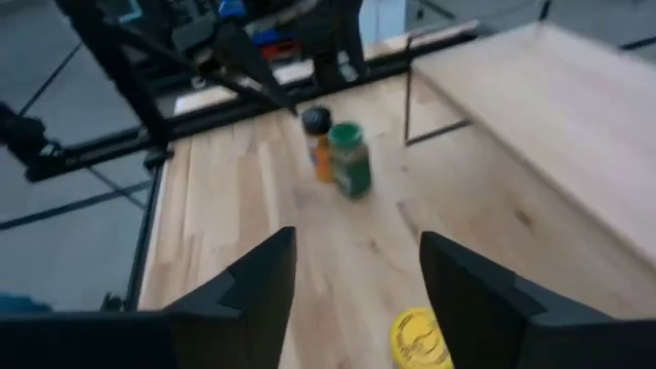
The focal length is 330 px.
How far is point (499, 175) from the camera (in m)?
0.467
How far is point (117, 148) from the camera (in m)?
0.675
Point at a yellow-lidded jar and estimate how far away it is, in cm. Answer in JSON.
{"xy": [420, 352], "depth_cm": 22.9}
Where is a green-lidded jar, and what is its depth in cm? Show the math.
Pixel: (350, 150)
Endpoints: (332, 162), (368, 158)
Apparent size = √((368 − 332)² + (162 − 158)²) = 36 px
Actual size ≈ 4.8 cm
Distance from the camera = focal length × actual size ÷ apparent size = 330 × 4.8 ÷ 36 = 44.0 cm
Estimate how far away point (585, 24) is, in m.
2.166
